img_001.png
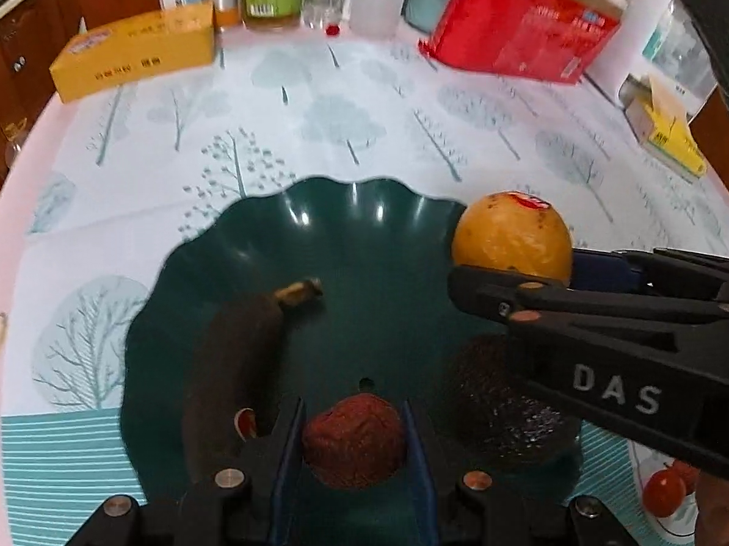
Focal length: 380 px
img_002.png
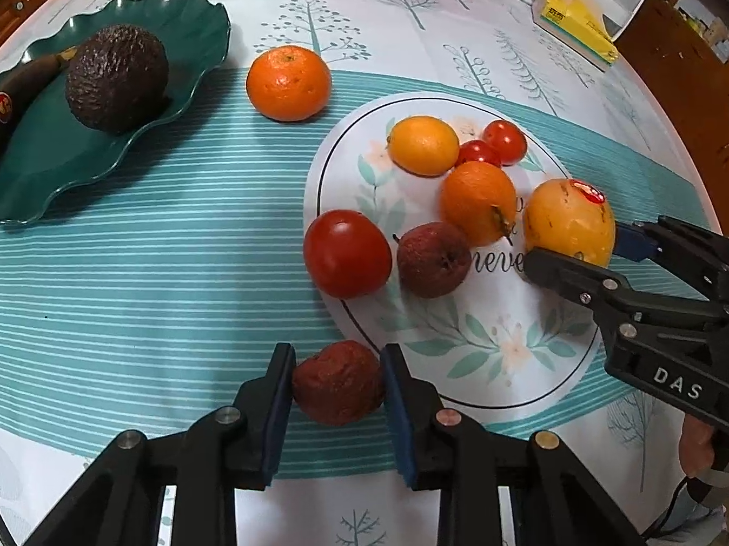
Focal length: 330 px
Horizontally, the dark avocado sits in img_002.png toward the left.
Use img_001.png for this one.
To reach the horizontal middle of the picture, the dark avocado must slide left.
